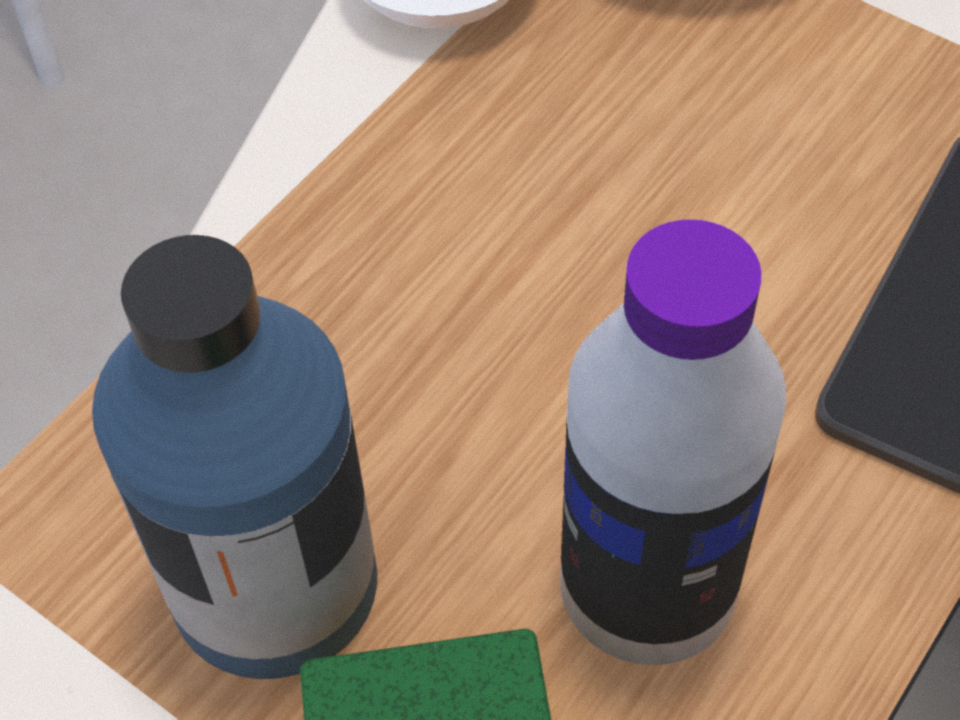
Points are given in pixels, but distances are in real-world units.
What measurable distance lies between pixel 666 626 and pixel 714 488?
0.251ft

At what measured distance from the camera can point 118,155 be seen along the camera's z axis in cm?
183.3

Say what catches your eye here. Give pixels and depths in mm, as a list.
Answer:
- bottle [669, 447]: 370 mm

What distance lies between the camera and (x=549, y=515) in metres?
0.493

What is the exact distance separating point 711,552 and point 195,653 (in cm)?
16.2

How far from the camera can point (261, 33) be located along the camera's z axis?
1.940 m

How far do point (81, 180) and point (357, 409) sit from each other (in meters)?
1.380

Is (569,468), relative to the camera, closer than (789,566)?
Yes

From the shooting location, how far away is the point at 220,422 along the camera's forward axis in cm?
36.9

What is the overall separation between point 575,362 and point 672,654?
0.371ft

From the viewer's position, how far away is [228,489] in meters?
0.376

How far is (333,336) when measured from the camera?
534 mm

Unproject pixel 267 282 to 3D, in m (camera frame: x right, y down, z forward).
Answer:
(-0.074, -0.027, 0.547)

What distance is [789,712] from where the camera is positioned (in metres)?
0.455

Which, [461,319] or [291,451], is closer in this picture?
[291,451]

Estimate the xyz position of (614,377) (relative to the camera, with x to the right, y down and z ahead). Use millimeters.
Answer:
(32, 4, 370)

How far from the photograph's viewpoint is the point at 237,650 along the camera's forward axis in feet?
1.471

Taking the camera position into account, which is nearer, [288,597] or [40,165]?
[288,597]
